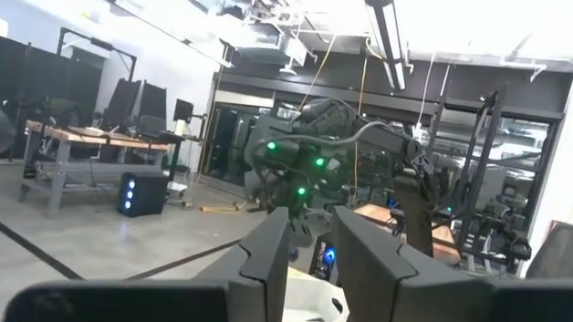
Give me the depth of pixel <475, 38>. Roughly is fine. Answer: 3.8m
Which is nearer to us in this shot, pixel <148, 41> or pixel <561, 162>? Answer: pixel <561, 162>
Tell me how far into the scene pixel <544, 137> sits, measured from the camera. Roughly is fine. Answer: 3.9m
